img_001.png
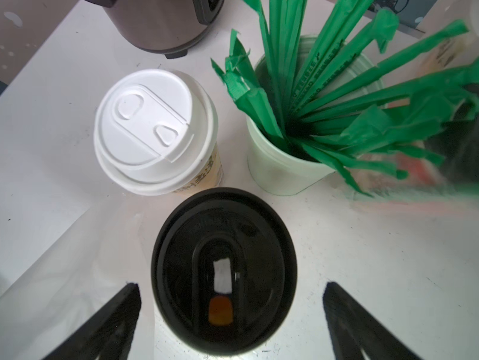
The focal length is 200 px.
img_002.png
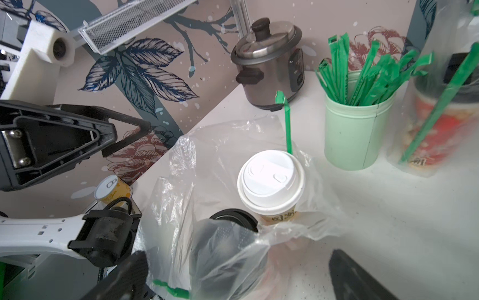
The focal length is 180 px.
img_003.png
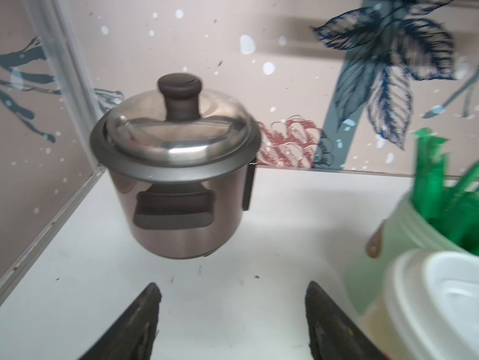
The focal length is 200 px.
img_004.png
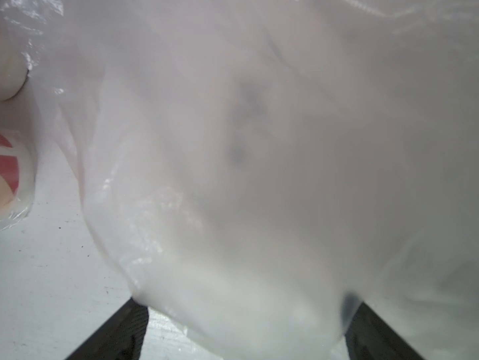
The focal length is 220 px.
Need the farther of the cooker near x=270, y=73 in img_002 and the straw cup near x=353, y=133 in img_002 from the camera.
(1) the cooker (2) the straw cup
(1) the cooker
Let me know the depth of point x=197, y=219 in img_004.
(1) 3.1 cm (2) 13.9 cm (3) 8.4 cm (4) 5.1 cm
(2) 13.9 cm
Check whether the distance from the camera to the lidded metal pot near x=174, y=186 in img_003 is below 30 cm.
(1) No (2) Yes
(2) Yes
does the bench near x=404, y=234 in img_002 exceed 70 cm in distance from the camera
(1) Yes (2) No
(2) No
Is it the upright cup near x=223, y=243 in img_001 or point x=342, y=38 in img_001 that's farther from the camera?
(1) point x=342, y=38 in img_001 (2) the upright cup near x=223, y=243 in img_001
(1) point x=342, y=38 in img_001
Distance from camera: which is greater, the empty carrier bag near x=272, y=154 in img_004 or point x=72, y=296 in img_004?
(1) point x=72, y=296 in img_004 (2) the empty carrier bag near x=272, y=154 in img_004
(1) point x=72, y=296 in img_004
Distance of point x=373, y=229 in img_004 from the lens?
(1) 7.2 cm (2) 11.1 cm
(2) 11.1 cm
